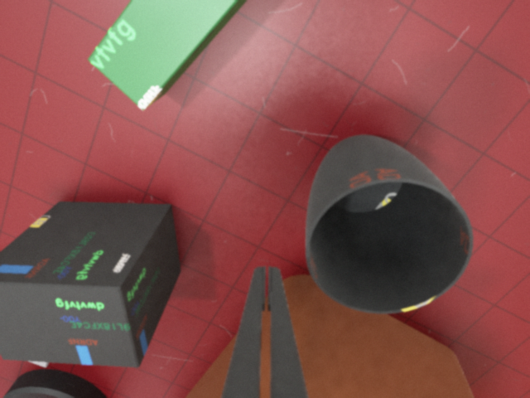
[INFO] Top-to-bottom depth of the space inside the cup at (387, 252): 7 cm
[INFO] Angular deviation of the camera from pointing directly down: 28 deg
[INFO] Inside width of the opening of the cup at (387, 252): 6 cm
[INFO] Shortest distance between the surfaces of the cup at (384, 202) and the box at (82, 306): 8 cm
